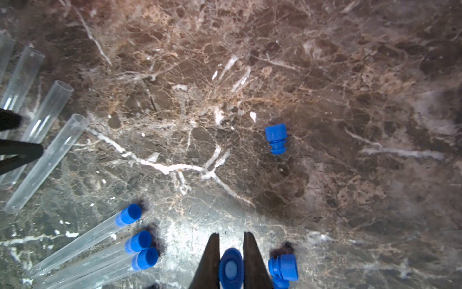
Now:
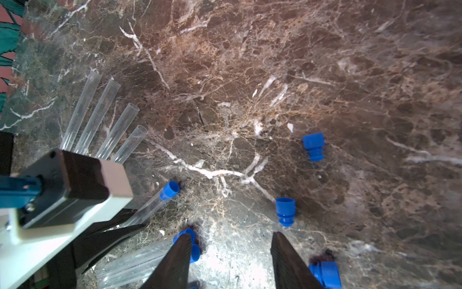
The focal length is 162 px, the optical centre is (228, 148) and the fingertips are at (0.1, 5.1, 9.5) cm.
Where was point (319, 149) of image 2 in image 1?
[281, 142]
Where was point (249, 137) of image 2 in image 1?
[209, 127]
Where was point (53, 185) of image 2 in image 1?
out of view
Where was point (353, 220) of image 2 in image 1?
[312, 213]
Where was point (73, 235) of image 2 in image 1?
out of view
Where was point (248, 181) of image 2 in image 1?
[208, 176]
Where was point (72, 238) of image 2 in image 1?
out of view
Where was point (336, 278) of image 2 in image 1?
[294, 269]
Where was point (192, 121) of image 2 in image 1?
[143, 106]
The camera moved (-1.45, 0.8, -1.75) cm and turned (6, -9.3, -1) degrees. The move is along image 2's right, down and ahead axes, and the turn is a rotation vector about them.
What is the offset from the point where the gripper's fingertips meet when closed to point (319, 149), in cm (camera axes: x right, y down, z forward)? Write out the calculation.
In image 1: (281, 142)
Lens distortion: small
With the camera's turn undone = (281, 142) rotated by (-6, 9.3, 1) degrees = (312, 160)
Shift in y = 160 - 149 = 11 px
Pixels from centre = 160 - 148 = 12 px
Depth = (focal length * move down - pixels from centre * move ahead) / shift = (162 * 0.8 - 12 * (-1.75)) / 11 = (129.6 - (-21)) / 11 = 150.6 / 11 = 13.7 cm
Right of the camera = (x - centre x) * depth / focal length = (319 - 228) * 13.7 / 162 = 7.7 cm
Down from the camera = (y - centre y) * depth / focal length = (149 - 148) * 13.7 / 162 = 0.1 cm
Offset = (right, down, depth) - fingertips = (7.7, 0.1, 13.7) - (0.1, 5.1, 9.5) = (7.6, -5.0, 4.2) cm
Between the fingers? no
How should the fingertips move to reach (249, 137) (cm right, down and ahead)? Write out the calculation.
In image 1: (209, 127)
Lens distortion: small
With the camera's turn undone = (209, 127) rotated by (-6, 9.3, 1) degrees = (236, 144)
Shift in x = 236 - 249 = -13 px
Pixels from centre = 236 - 228 = 8 px
Depth = (focal length * move right - pixels from centre * move ahead) / shift = (162 * (-1.45) - 8 * (-1.75)) / (-13) = (-234.9 - (-14)) / (-13) = -220.9 / (-13) = 17.0 cm
Right of the camera: about 2.2 cm
Down from the camera: about -1.0 cm
Offset = (right, down, depth) - fingertips = (2.2, -1.0, 17.0) - (0.1, 5.1, 9.5) = (2.1, -6.1, 7.5) cm
Between the fingers? no
